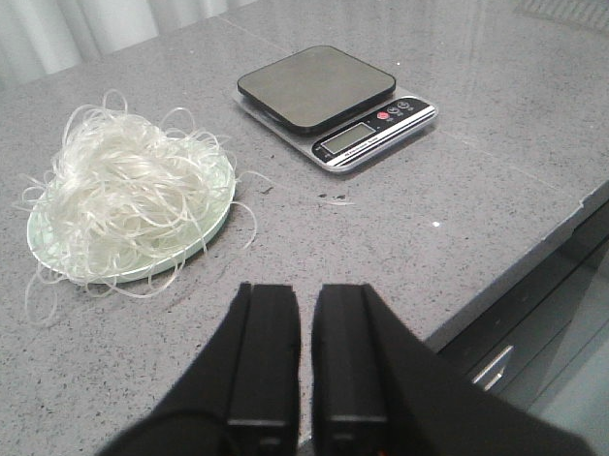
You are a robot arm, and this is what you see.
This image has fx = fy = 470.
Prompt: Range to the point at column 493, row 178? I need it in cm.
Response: The depth is 43.2 cm.

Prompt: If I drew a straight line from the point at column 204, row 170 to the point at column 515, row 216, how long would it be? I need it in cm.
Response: Around 26.3 cm, point to point.

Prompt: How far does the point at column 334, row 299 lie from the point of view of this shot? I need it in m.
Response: Depth: 0.108 m.

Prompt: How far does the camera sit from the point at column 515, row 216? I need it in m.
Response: Maybe 0.397 m.

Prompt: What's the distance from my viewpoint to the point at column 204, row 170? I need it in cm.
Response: The camera is 40.1 cm from the point at column 204, row 170.

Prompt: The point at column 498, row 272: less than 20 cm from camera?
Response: nope

